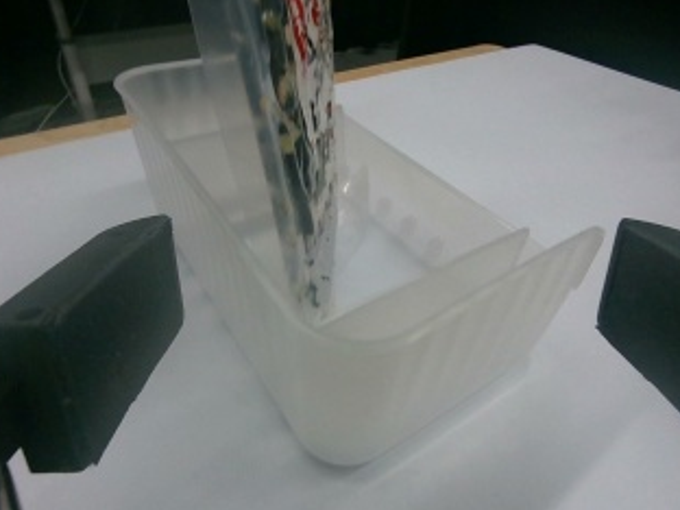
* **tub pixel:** (421, 351)
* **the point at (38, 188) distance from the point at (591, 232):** 35 cm
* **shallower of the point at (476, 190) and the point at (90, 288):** The point at (90, 288)
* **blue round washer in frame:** No
